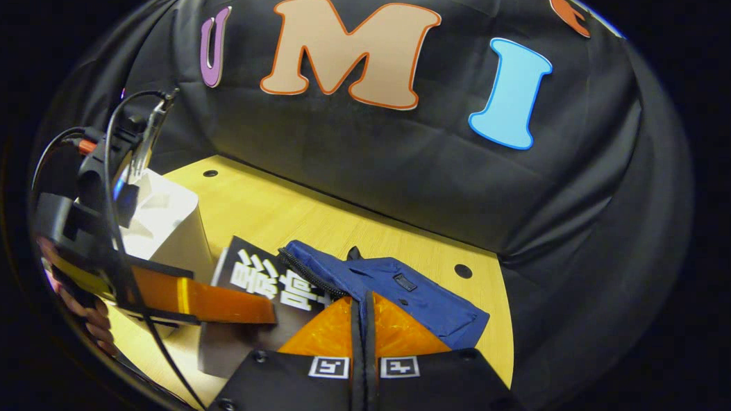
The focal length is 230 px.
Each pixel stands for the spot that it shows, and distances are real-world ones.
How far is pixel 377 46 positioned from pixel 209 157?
0.771 meters

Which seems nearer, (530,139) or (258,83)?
(530,139)

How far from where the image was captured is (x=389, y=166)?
52.9cm

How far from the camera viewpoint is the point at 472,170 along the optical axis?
1.507 feet

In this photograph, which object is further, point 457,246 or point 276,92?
point 457,246

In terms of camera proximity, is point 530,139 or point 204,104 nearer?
point 530,139

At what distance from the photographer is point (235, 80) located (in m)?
0.467

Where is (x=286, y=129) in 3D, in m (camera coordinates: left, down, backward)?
(0.217, -0.236, -0.550)

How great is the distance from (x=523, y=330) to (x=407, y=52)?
3.409 feet

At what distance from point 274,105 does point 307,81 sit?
0.427 ft

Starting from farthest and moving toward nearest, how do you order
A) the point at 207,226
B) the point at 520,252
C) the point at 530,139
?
the point at 520,252
the point at 207,226
the point at 530,139

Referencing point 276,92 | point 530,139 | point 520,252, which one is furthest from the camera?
point 520,252

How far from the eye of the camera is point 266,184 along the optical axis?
25.68 inches

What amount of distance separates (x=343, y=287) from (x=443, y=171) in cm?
42.4

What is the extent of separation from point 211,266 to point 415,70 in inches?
22.45

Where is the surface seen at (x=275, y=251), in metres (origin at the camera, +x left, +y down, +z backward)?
(0.187, 0.109, -0.425)

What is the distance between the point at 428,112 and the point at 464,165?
0.509 feet

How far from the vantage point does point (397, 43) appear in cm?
33.8

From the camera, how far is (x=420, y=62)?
35.5 cm

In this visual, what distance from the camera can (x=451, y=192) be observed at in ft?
1.680

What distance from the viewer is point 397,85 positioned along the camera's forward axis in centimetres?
40.2

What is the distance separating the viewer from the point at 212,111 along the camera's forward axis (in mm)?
564

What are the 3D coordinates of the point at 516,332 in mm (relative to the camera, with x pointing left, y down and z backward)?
(-569, 543, -557)
